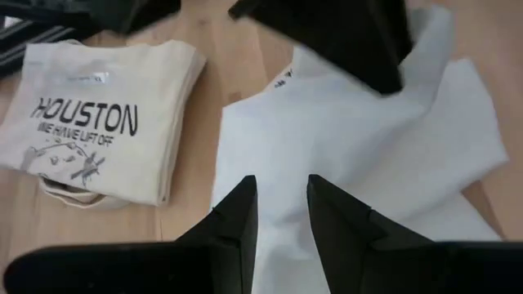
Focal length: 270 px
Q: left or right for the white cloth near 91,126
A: left
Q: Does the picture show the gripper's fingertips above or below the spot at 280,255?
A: above
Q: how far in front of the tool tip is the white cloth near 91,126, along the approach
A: 189 millimetres
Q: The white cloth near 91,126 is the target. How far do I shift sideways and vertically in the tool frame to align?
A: left 202 millimetres, then down 29 millimetres
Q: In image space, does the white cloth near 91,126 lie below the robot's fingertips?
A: no
